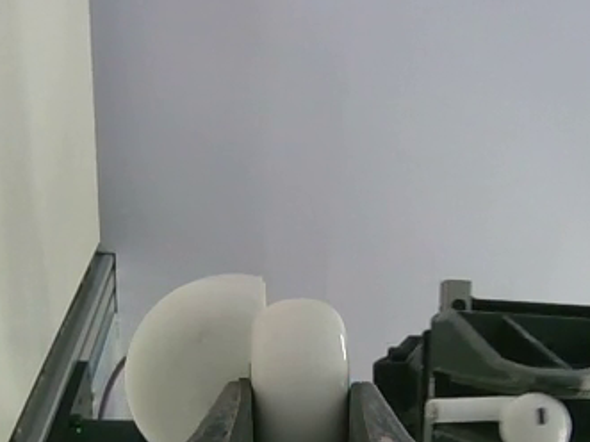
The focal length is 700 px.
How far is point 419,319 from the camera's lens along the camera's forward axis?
2.916 feet

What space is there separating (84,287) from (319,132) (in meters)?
0.307

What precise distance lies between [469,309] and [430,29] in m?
0.570

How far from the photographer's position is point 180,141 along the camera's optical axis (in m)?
0.785

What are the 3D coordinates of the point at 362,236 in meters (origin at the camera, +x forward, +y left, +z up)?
(0.843, -0.082, -0.020)

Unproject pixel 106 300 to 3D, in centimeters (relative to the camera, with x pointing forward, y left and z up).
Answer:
(79.4, 21.5, -9.2)

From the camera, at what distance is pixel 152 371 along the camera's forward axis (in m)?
0.143

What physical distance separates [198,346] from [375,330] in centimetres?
76.7

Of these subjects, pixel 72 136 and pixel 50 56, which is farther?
pixel 72 136

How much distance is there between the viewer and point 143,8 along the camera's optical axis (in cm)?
73.0

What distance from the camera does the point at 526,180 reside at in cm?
83.2

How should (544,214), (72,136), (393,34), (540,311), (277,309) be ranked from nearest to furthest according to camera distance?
(277,309) → (540,311) → (72,136) → (393,34) → (544,214)

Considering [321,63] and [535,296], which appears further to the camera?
[535,296]

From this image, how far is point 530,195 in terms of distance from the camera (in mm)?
838

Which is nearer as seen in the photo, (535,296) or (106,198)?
(106,198)

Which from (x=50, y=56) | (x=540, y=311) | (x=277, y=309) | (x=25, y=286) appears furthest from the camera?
(x=50, y=56)

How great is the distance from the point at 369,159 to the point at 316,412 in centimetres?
69.4

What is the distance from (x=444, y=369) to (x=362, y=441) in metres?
0.116

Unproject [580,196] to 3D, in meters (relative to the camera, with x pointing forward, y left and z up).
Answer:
(0.844, -0.348, 0.029)

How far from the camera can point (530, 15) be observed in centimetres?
76.0

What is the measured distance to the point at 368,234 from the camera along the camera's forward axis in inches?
33.17

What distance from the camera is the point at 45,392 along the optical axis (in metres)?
0.533

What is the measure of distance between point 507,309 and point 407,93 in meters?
0.558
